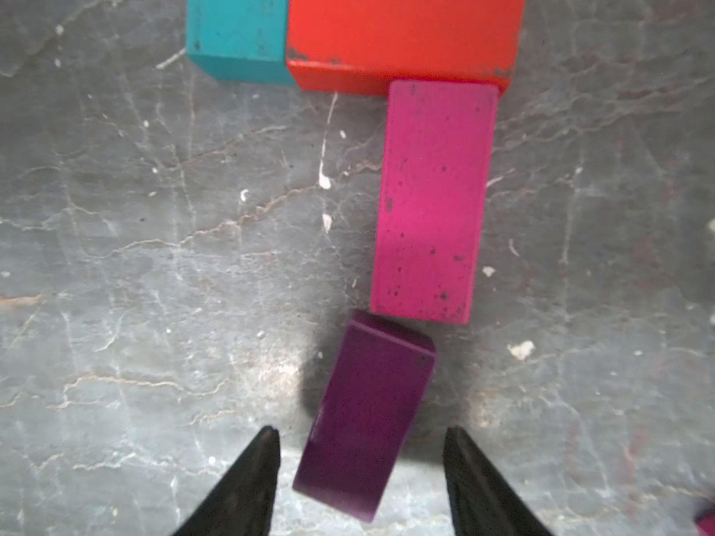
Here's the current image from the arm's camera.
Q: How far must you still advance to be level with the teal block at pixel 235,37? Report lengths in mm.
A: Close to 35 millimeters.
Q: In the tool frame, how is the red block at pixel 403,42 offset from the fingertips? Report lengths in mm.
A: The fingertips will meet the red block at pixel 403,42 after a gripper-frame move of 9 millimeters right, 102 millimeters up and 29 millimeters forward.
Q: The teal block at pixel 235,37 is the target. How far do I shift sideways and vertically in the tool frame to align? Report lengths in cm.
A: The sideways and vertical offset from the gripper's axis to the teal block at pixel 235,37 is 3.6 centimeters left and 10.4 centimeters up.
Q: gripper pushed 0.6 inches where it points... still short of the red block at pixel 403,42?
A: yes
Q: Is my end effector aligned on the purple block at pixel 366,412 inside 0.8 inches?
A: yes
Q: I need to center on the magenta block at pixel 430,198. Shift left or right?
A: Looks like right.
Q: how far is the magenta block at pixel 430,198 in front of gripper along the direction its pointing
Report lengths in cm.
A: It's 1.9 centimeters.
